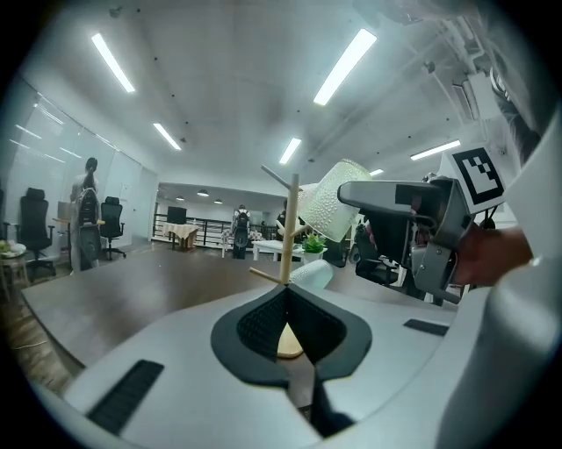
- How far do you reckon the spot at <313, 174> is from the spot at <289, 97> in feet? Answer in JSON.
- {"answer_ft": 10.5}
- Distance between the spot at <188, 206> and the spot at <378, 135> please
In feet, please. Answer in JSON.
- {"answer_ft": 22.4}
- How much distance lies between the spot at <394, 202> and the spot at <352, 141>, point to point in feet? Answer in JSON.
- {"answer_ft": 13.3}
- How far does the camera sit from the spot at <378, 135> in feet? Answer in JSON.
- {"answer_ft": 8.3}
